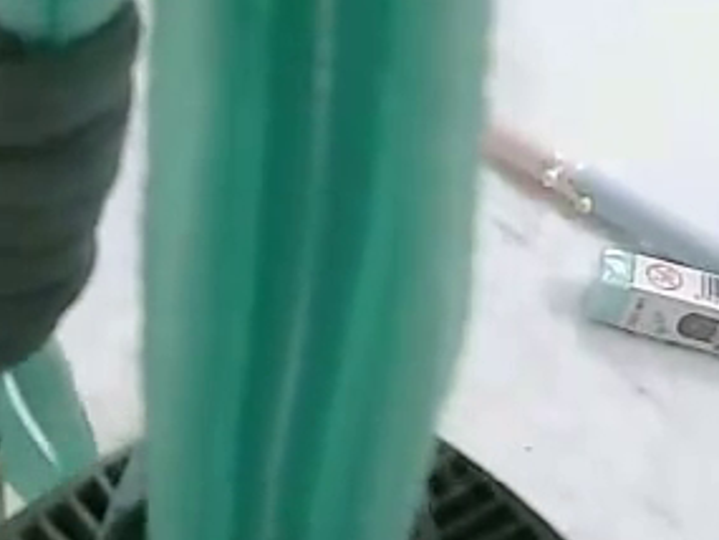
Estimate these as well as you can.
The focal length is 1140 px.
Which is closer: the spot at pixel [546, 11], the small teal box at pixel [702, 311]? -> the small teal box at pixel [702, 311]
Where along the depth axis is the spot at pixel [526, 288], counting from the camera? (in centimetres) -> 33.8 cm
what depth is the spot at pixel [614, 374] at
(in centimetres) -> 32.2 cm
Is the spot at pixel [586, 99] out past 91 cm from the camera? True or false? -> false
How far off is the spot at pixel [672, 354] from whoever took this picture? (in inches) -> 13.0 in
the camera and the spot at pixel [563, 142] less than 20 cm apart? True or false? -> false
